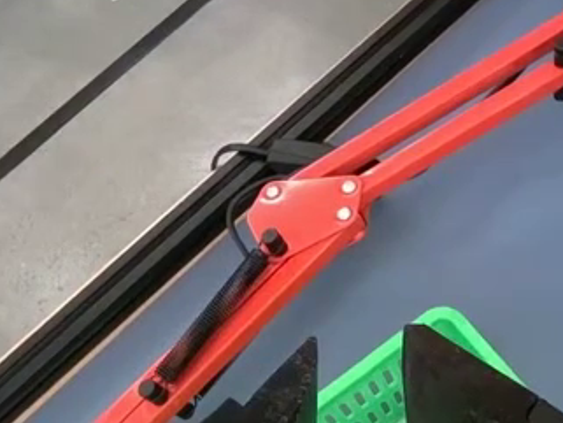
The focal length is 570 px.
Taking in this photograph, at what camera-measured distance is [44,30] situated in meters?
1.703

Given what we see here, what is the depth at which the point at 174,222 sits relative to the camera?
30.8cm

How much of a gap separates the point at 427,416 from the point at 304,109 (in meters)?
0.260

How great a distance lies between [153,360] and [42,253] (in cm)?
112.2

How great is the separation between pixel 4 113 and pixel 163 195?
61.2cm

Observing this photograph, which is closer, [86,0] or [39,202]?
[39,202]

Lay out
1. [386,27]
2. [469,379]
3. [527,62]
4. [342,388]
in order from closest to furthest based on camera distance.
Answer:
[469,379]
[342,388]
[527,62]
[386,27]

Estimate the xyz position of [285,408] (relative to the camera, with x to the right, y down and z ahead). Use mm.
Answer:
(0, 25, 69)

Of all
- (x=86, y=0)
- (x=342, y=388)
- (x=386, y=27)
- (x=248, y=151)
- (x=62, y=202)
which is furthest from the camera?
(x=86, y=0)

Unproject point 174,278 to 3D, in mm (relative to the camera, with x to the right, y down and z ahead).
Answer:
(-57, 36, 305)

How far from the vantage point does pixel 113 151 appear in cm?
139.7

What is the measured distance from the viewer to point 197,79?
4.727ft

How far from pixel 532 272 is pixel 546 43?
103 mm

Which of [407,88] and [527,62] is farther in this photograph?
[407,88]

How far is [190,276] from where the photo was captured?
0.998ft

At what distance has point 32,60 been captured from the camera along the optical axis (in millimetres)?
1649

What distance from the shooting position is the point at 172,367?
22.5 centimetres

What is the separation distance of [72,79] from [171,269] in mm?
1409

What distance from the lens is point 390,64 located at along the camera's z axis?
0.331 metres

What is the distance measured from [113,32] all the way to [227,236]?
1475 millimetres

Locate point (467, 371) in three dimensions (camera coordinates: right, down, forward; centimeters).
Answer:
(2.7, 2.3, 8.1)

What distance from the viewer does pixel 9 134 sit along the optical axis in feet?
4.998

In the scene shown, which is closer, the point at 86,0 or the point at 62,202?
the point at 62,202
